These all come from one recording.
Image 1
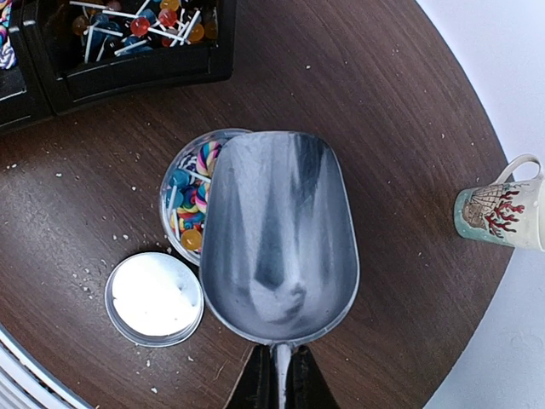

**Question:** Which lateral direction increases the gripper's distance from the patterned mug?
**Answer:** left

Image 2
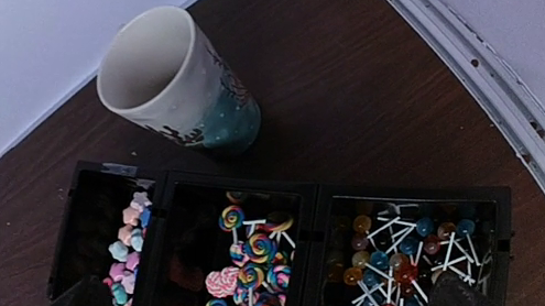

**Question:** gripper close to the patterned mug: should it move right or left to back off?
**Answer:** right

